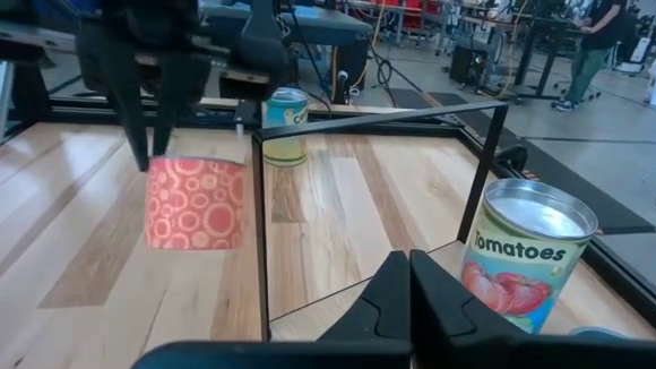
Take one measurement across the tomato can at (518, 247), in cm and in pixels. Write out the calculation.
Actual size ~ 6.2 cm
Opposite edges: (475, 223), (570, 276)
Size in pixels = sqrt((570 - 475)**2 + (276 - 223)**2) = 109 px
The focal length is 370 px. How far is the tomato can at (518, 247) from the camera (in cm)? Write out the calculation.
Distance from the camera = focal length * actual size / size in pixels = 370 * 6.2 / 109 = 21.0 cm
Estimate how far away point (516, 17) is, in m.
4.398
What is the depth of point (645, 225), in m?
2.348
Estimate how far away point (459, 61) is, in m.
4.747
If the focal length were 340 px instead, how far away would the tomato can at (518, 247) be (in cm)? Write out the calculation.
Distance from the camera = focal length * actual size / size in pixels = 340 * 6.2 / 109 = 19.3 cm
